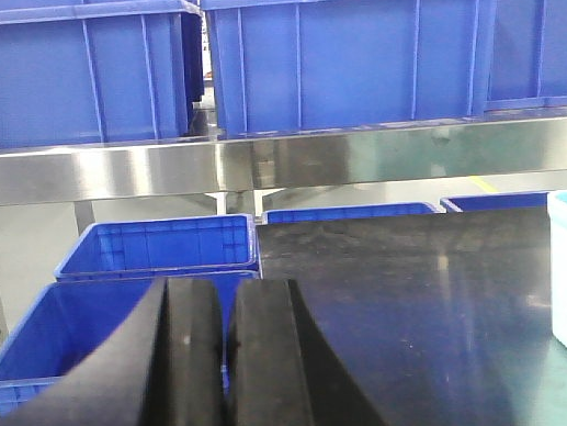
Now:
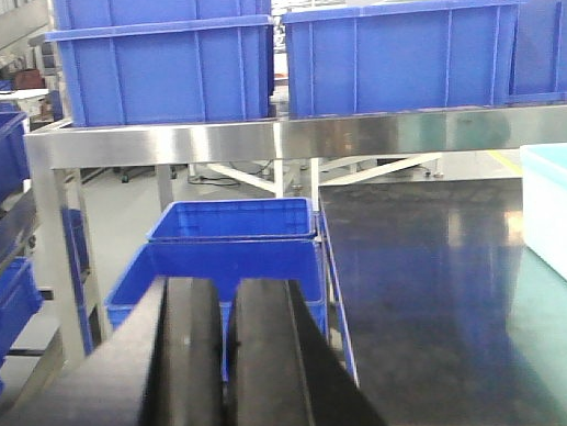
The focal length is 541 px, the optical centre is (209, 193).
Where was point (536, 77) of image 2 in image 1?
[516, 78]
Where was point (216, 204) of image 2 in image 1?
[143, 225]
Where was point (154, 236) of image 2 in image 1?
[64, 272]
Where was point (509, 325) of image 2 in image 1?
out of view
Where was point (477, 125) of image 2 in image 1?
[456, 145]
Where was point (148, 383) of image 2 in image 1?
on the gripper
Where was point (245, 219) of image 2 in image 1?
[177, 240]
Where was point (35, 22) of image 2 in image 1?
out of view
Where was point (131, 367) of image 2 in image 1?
on the gripper
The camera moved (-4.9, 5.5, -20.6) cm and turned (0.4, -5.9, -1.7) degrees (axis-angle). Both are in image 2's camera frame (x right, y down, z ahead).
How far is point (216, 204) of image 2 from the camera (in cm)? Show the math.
Match in image 1: (143, 225)
Lens distortion: small
With the camera's turn undone = (143, 225) rotated by (-0.4, 5.9, 1.7) degrees = (198, 227)
Disparity in y = 227 - 204 = 23 px
Pixels from centre = 227 - 193 = 34 px
Depth = (focal length * move down - pixels from centre * move ahead) / disparity = (541 * 5.5 - 34 * (-20.6)) / 23 = (2975.5 - (-700.4)) / 23 = 3675.9 / 23 = 159.8 cm
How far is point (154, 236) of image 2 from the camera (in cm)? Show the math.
Match in image 1: (64, 272)
Lens distortion: small
With the camera's turn undone = (64, 272) rotated by (-0.4, 5.9, 1.7) degrees = (120, 271)
Disparity in y = 271 - 236 = 35 px
Pixels from centre = 271 - 193 = 78 px
Depth = (focal length * move down - pixels from centre * move ahead) / disparity = (541 * 5.5 - 78 * (-20.6)) / 35 = (2975.5 - (-1606.8)) / 35 = 4582.3 / 35 = 130.9 cm
